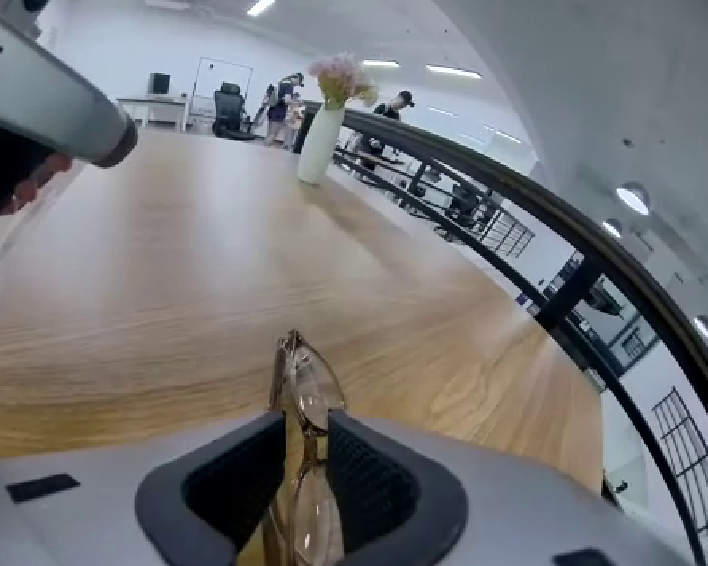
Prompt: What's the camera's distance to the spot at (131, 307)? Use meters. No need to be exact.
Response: 0.12 m

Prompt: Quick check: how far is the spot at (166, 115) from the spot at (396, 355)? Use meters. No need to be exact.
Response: 5.93 m

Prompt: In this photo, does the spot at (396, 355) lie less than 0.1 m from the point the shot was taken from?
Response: no

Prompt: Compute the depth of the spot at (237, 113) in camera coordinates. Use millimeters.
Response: 2812 mm

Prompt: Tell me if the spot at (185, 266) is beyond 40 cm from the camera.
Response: no

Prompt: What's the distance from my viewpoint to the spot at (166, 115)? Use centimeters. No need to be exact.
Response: 331 cm

